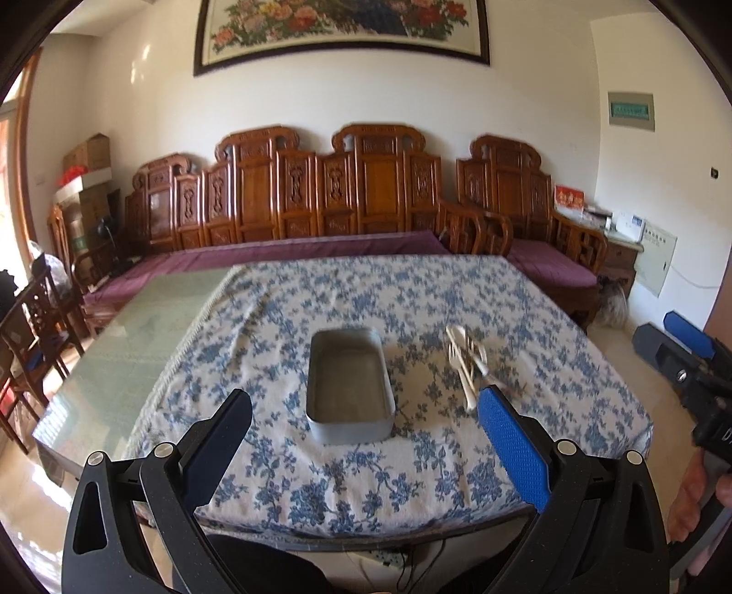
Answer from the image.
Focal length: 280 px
### Depth of pixel (468, 183) minus depth of pixel (498, 246)?
341 millimeters

### Find the distance between pixel (289, 129) and the camera.
1286 millimeters

### From this vantage point, how far off is pixel (536, 465)?
63 millimeters

### If I'm looking through this camera, how far away is pixel (321, 483)?
312 millimeters

### How far off is pixel (252, 145) from whoever took this picture?
1305 millimeters

### distance camera pixel (349, 281)
788 millimeters

